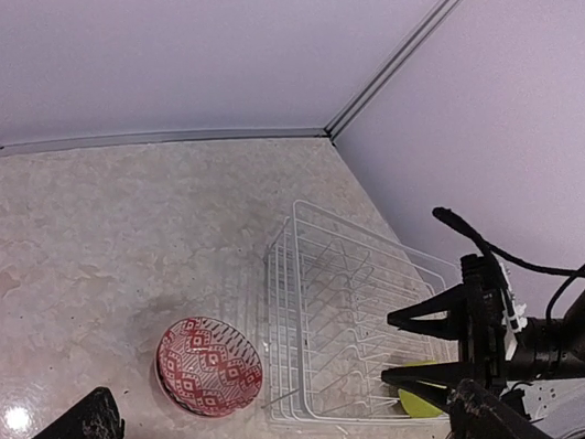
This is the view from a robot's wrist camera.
How far is the spot at pixel column 205, row 22 from where the picture was taken (centimeters)? Number only.
51.1
Depth-wise, which is further back, the spot at pixel column 331, row 113 or the spot at pixel column 24, row 383?
spot at pixel column 331, row 113
How far away from the viewer does the spot at pixel column 421, row 275 sit (centimeters)? Number only.
86.5
